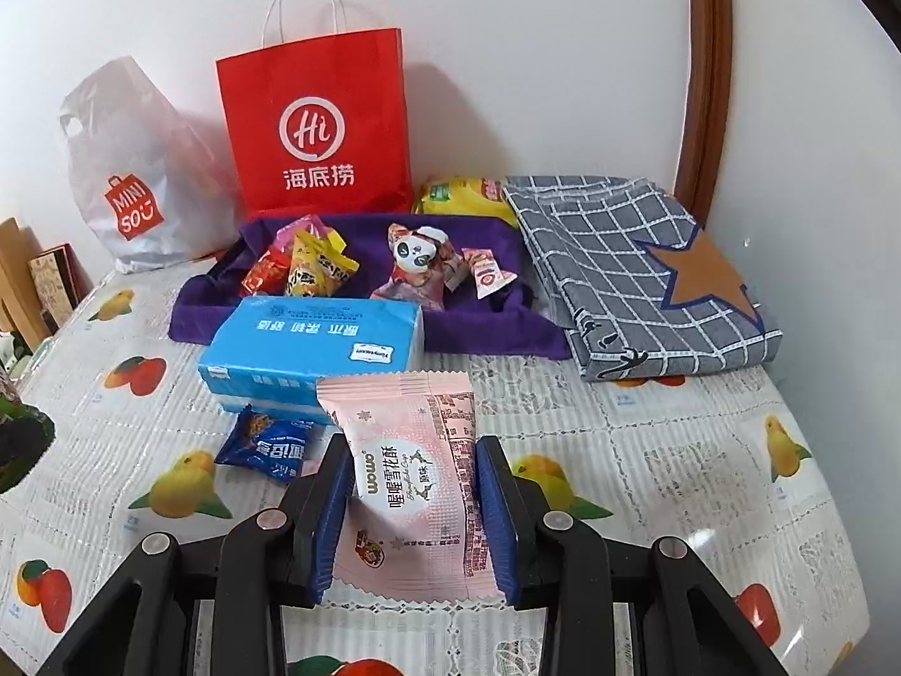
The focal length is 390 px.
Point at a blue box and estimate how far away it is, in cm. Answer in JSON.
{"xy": [267, 359], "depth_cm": 25.3}
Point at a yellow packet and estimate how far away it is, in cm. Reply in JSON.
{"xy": [319, 269], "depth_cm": 35.1}
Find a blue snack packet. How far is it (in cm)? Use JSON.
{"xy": [267, 445], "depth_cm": 24.7}
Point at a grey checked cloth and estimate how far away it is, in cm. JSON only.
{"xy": [589, 232], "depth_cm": 43.8}
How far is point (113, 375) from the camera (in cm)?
32.3
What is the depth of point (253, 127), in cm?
40.7
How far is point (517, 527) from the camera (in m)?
0.074
